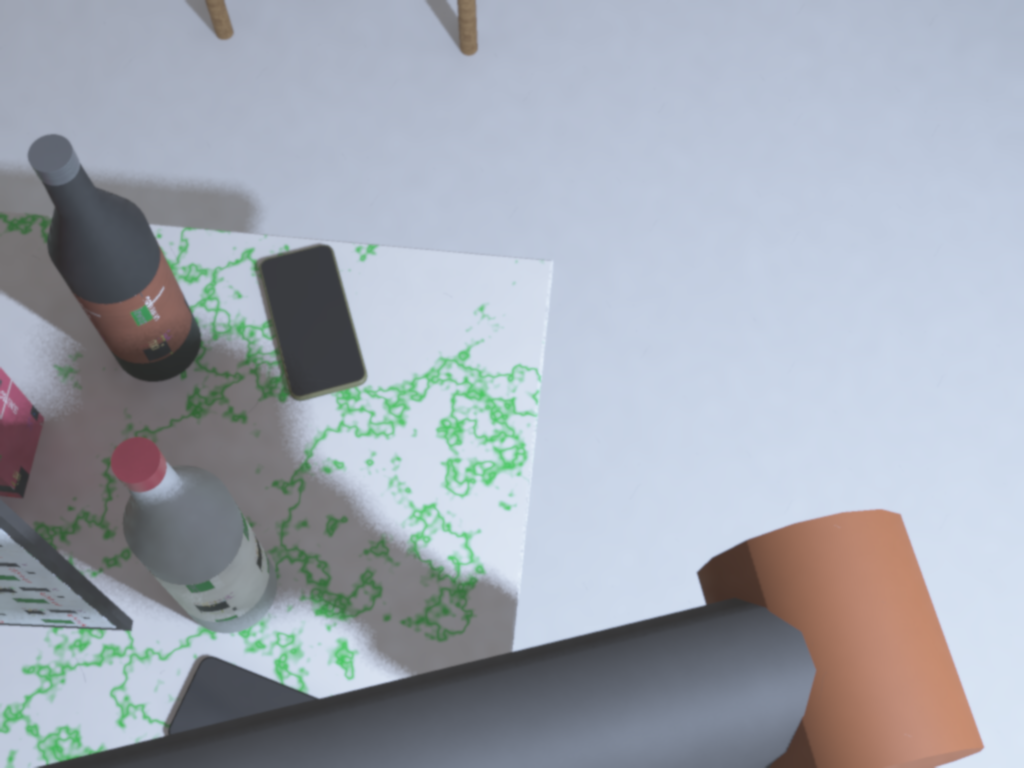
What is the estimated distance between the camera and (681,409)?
73.18 inches

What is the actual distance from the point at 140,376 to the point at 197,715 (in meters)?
0.296

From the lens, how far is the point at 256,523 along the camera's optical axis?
3.688 ft

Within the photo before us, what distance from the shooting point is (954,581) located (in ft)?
5.786

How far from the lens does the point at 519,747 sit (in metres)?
0.536

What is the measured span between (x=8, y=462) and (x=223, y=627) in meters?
0.221

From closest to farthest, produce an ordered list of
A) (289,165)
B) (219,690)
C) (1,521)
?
(1,521) → (219,690) → (289,165)

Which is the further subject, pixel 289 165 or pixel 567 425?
pixel 289 165

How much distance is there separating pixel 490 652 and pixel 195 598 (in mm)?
241

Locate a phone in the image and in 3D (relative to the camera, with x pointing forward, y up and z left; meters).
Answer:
[312,322], at (1.188, 0.054, 0.174)

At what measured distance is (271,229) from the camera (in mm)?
1970

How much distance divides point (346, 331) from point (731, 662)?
675 mm

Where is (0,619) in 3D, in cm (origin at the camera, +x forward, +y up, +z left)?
(99.3, -17.2, 37.4)

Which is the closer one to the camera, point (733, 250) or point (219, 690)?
point (219, 690)

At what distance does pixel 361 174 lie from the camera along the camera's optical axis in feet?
6.583

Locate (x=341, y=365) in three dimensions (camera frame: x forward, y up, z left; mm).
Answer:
(1171, 16, 147)

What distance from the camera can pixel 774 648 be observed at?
580mm

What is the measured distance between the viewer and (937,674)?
0.583 m
